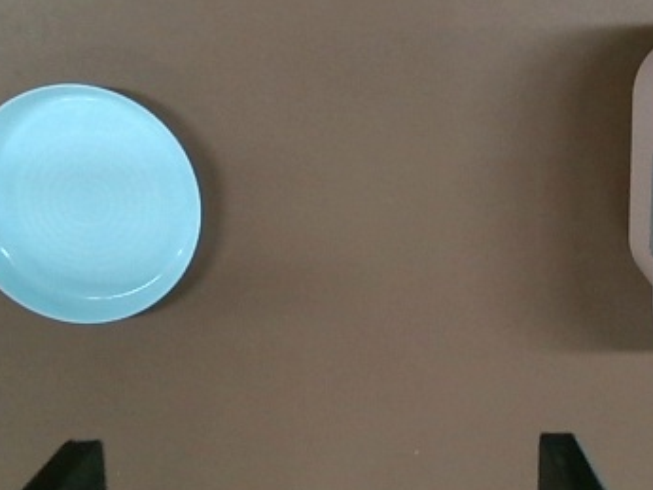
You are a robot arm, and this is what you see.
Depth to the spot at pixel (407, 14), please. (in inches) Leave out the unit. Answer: 20.6
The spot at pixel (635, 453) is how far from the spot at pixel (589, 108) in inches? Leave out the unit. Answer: 11.4
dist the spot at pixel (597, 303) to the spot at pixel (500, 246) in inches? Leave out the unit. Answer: 3.6
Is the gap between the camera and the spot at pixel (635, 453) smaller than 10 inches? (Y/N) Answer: N
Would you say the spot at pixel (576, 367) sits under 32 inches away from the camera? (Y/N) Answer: Y
